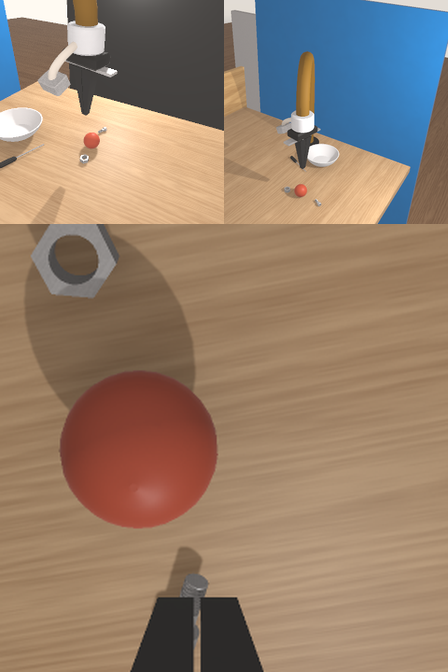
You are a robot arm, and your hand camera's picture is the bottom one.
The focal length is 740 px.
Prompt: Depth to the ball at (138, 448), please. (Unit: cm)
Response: 18.1 cm

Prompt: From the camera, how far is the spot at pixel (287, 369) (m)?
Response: 0.216 m

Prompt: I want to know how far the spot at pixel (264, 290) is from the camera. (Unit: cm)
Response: 20.6 cm

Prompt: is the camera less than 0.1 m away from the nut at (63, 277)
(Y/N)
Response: N

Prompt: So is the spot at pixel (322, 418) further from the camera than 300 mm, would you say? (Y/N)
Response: N

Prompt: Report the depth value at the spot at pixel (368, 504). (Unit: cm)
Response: 23.8 cm

